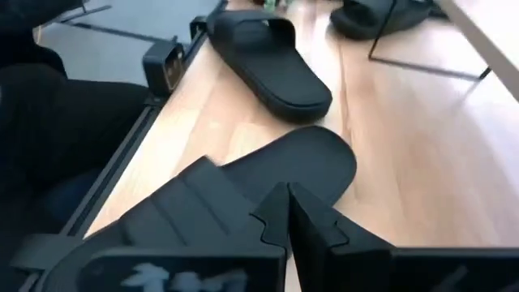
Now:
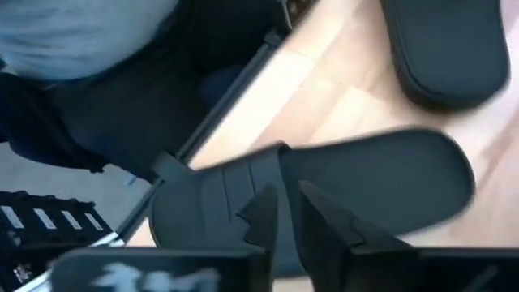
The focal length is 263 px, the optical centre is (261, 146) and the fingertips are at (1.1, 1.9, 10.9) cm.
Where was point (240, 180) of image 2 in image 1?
[180, 198]
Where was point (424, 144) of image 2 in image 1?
[313, 137]
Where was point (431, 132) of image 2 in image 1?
[314, 127]
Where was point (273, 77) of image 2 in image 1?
[166, 128]
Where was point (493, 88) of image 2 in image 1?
[329, 97]
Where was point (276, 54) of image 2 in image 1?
[164, 110]
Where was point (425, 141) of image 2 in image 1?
[312, 134]
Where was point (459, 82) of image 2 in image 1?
[309, 97]
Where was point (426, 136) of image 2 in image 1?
[313, 130]
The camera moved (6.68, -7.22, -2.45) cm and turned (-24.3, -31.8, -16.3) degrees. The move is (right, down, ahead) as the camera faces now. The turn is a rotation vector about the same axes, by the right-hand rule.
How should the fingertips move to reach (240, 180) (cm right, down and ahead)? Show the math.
In image 1: (180, 198)
Lens distortion: small
Without the rotation = (180, 198) rotated by (24.3, 31.8, 16.3) degrees = (335, 80)
Shift in y = 80 - 180 = -100 px
Pixels from centre = 80 - 146 = -66 px
Depth = (focal length × move down - pixels from centre × move ahead) / shift = (263 × (-7.22) - (-66) × (-2.45)) / (-100) = (-1898.86 - 161.7) / (-100) = -2060.56 / (-100) = 20.6 cm
Right of the camera = (x - centre x) × depth / focal length = (240 - 261) × 20.6 / 263 = -1.6 cm
Down from the camera = (y - centre y) × depth / focal length = (180 - 146) × 20.6 / 263 = 2.7 cm
Offset = (right, down, depth) - fingertips = (-1.6, 2.7, 20.6) - (1.1, 1.9, 10.9) = (-2.7, 0.8, 9.7) cm
Between the fingers? no
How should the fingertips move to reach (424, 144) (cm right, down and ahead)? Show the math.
In image 1: (313, 137)
Lens distortion: small
Without the rotation = (313, 137) rotated by (24.3, 31.8, 16.3) degrees = (549, 40)
Shift in x = 549 - 424 = 125 px
Pixels from centre = 549 - 261 = 288 px
Depth = (focal length × move right - pixels from centre × move ahead) / shift = (263 × 6.68 - 288 × (-2.45)) / 125 = (1756.84 - (-705.6)) / 125 = 2462.44 / 125 = 19.7 cm
Right of the camera = (x - centre x) × depth / focal length = (424 - 261) × 19.7 / 263 = 12.2 cm
Down from the camera = (y - centre y) × depth / focal length = (144 - 146) × 19.7 / 263 = -0.1 cm
Offset = (right, down, depth) - fingertips = (12.2, -0.1, 19.7) - (1.1, 1.9, 10.9) = (11.1, -2.0, 8.8) cm
Between the fingers? no
